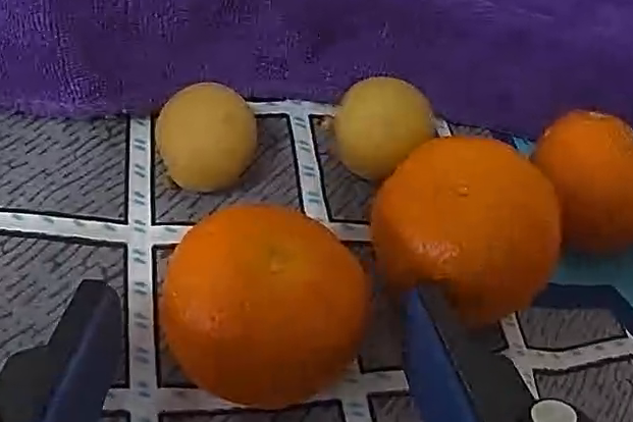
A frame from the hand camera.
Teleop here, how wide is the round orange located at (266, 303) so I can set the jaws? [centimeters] 3.6 cm.
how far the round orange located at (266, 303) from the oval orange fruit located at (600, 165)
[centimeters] 9.5 cm.
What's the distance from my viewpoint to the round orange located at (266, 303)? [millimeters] 103 mm.
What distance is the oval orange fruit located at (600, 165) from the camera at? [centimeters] 14.1 cm.
